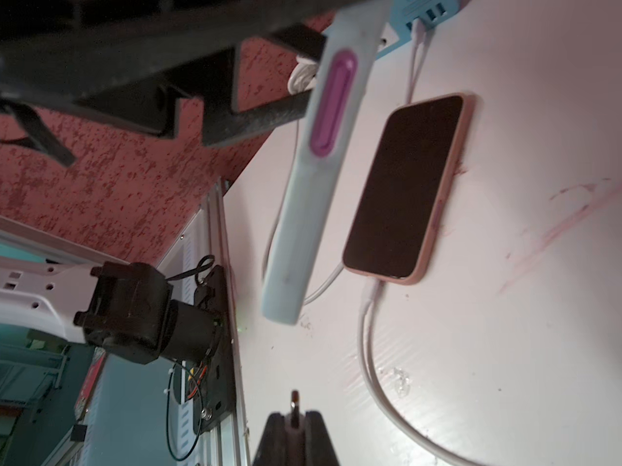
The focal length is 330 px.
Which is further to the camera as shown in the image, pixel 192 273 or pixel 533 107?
pixel 192 273

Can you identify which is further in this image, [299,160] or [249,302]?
[249,302]

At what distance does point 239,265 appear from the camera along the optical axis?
17.51 inches

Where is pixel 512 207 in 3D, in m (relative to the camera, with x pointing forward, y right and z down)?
(0.217, 0.127, -0.015)

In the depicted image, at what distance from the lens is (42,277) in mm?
295

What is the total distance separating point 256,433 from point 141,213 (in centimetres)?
49.2

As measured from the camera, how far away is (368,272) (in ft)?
0.87

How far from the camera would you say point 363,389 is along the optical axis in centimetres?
24.1

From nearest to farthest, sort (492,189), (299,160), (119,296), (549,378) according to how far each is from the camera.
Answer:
1. (299,160)
2. (549,378)
3. (492,189)
4. (119,296)

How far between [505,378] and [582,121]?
0.489 ft

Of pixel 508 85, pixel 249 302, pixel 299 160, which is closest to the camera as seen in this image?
pixel 299 160

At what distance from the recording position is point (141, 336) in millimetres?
311

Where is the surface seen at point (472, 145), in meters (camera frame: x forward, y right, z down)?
(0.256, 0.120, -0.061)

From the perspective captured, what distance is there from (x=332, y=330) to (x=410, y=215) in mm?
111

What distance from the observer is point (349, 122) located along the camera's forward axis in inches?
2.88

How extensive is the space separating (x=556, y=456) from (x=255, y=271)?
0.32 metres

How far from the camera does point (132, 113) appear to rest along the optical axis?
10.3 cm

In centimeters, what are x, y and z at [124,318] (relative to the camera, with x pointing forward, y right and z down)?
(30.9, -18.5, 7.9)

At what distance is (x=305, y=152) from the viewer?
0.07m

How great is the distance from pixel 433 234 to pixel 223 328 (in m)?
0.27

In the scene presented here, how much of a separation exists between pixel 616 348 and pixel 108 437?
27.65 inches

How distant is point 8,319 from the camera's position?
27.7 centimetres

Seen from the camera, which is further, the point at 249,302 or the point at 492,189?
the point at 249,302
